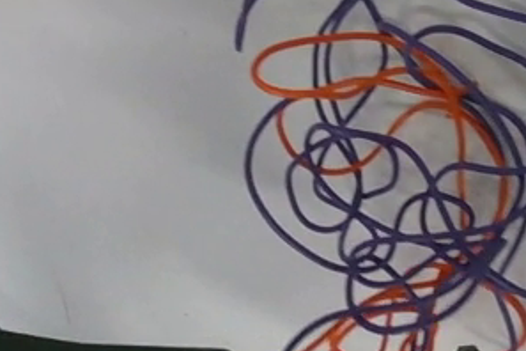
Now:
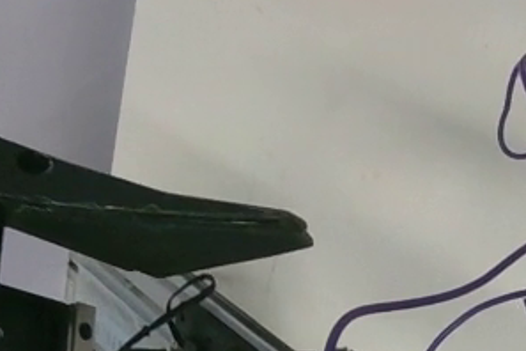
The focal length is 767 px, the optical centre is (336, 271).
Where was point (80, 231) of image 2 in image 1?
moved
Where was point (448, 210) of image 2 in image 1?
[231, 269]
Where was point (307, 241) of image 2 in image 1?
moved
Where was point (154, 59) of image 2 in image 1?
out of view
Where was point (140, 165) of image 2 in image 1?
out of view
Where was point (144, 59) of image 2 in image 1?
out of view
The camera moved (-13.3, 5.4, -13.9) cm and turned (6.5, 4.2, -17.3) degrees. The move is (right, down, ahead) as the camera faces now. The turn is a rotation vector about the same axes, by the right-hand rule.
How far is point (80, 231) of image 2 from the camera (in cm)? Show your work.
Same point in image 1: it moved, so can't triangulate
Depth by eye ≈ 22.6 cm
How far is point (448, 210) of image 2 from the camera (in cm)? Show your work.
Same point in image 1: (231, 269)
Lens distortion: small
Without the rotation = (231, 269) rotated by (-6.5, -4.2, 17.3) degrees = (166, 315)
Disparity in x = 166 − 448 = -282 px
Pixels from centre = 166 − 336 = -170 px
Depth = (focal length × move right − pixels from centre × move ahead) ÷ disparity = (767 × (-13.3) − (-170) × (-13.9)) ÷ (-282) = (-10201.1 − 2363) ÷ (-282) = -12564.1 ÷ (-282) = 44.6 cm
